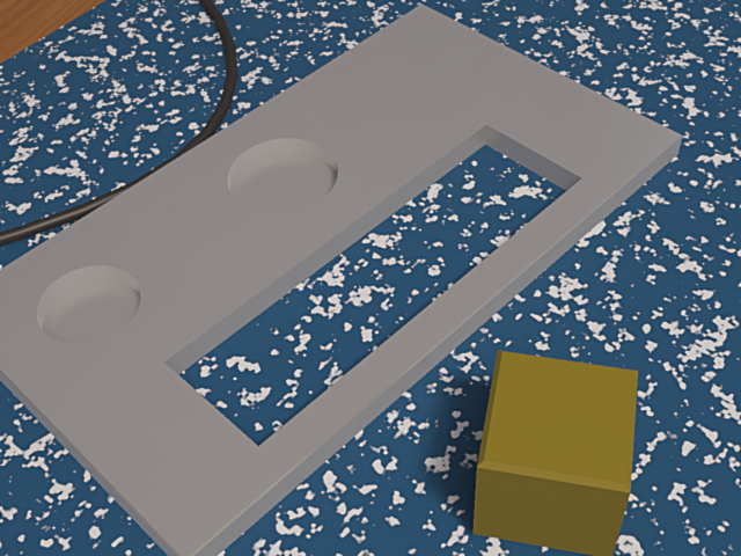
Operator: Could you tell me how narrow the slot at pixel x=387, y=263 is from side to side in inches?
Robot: Around 1.5in
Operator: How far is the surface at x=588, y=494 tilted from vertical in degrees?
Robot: Around 0°
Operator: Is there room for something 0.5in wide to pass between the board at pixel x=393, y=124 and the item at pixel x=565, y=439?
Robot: Yes
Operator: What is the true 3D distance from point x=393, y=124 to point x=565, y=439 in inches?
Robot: Around 5.7in
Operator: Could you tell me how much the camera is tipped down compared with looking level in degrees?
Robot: Around 48°
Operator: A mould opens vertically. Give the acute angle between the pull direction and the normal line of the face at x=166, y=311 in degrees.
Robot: Around 0°
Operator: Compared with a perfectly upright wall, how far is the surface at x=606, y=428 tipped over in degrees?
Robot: Around 90°
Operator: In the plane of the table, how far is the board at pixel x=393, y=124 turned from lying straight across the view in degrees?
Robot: Around 45°
